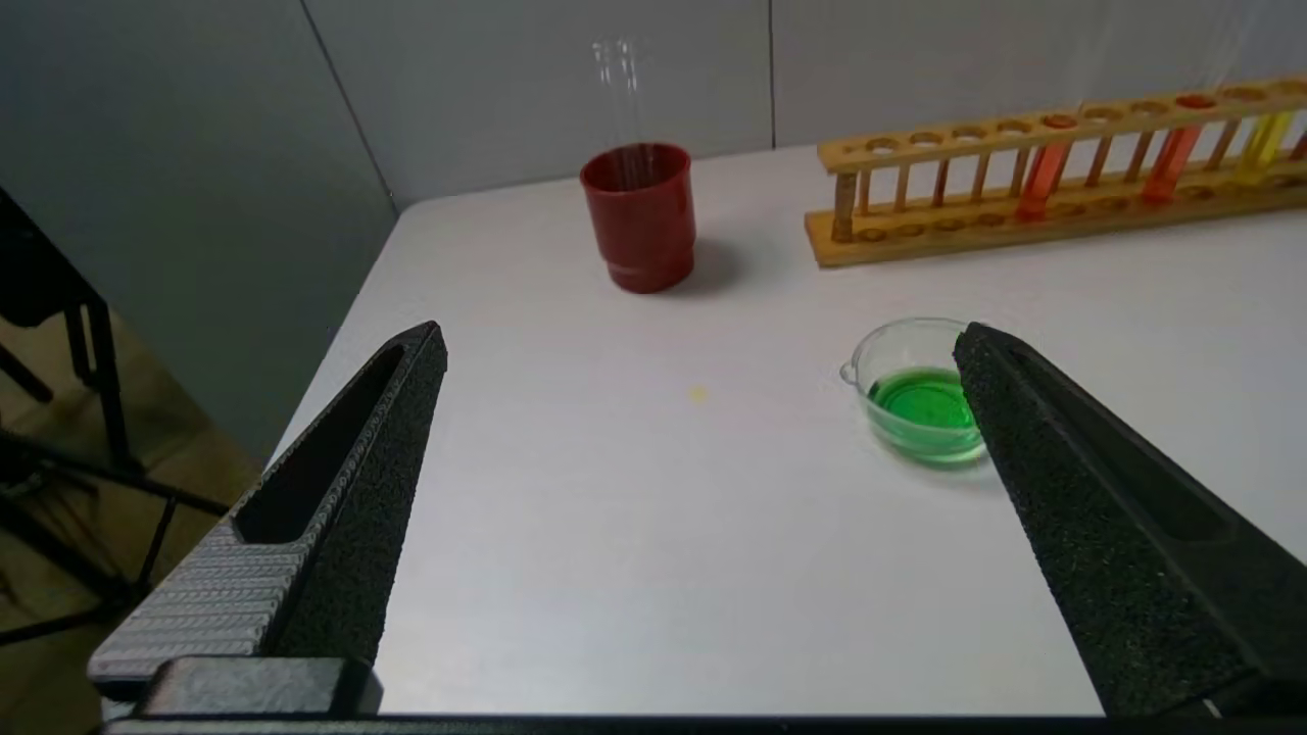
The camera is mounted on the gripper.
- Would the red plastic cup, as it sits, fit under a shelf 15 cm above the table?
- Yes
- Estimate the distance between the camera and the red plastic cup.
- About 45.1 cm from the camera.
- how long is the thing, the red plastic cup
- Roughly 11.5 cm.
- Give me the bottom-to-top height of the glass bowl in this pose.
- It's 3.8 cm tall.
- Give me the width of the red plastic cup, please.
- The red plastic cup: about 7.3 cm.
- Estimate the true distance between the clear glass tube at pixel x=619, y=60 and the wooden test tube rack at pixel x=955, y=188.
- Around 32.0 cm, point to point.
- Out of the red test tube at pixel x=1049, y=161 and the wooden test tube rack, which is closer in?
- Closer: the red test tube
